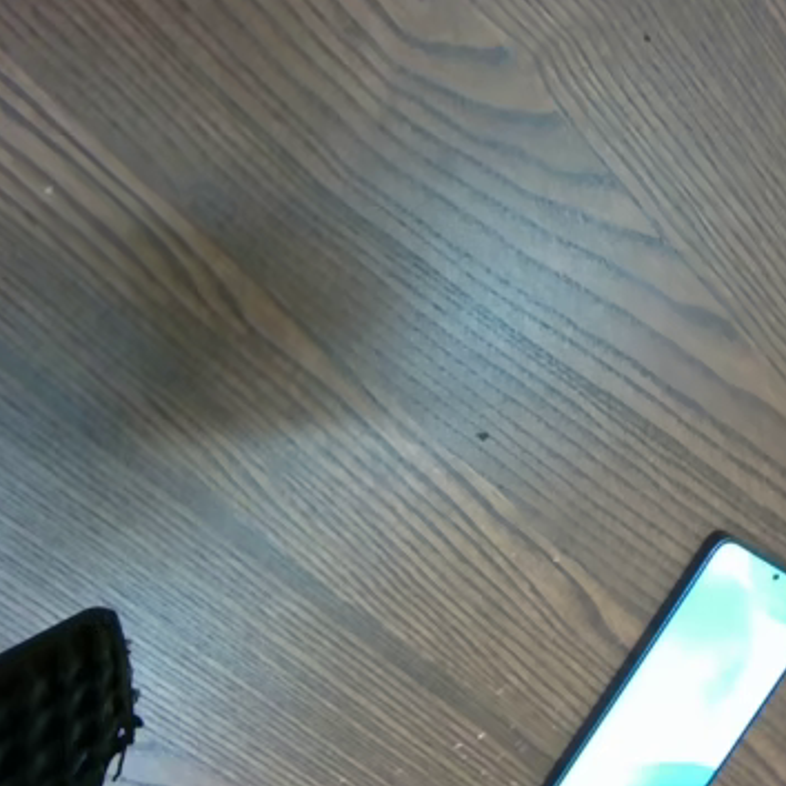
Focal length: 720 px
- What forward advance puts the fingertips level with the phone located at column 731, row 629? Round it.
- Ignoring sideways offset, the phone located at column 731, row 629 is ahead of the fingertips along the gripper's axis by 18 centimetres.
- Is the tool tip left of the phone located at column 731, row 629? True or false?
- True
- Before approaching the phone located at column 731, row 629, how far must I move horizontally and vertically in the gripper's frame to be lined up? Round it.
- The sideways and vertical offset from the gripper's axis to the phone located at column 731, row 629 is 12 centimetres to the right and 17 centimetres down.
